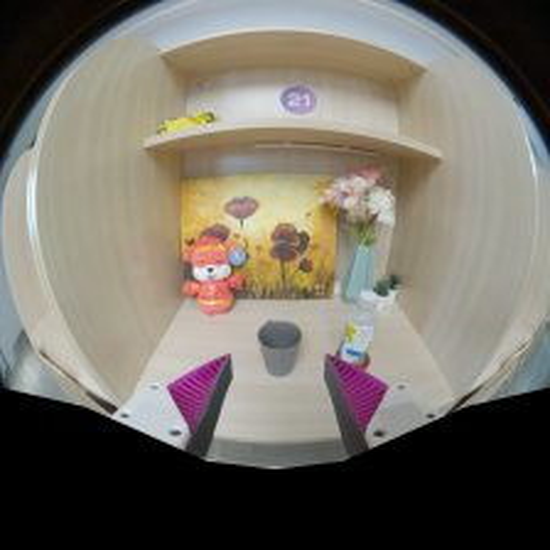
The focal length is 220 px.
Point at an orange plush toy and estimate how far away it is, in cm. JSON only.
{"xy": [212, 259], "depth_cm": 57.8}
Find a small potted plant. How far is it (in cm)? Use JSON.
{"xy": [381, 288], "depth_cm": 61.8}
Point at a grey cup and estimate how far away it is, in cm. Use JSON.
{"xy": [278, 340], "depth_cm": 46.2}
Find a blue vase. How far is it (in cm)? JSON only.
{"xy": [359, 276], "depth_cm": 61.7}
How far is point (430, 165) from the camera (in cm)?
41.0
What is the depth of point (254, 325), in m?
0.60
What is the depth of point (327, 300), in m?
0.71
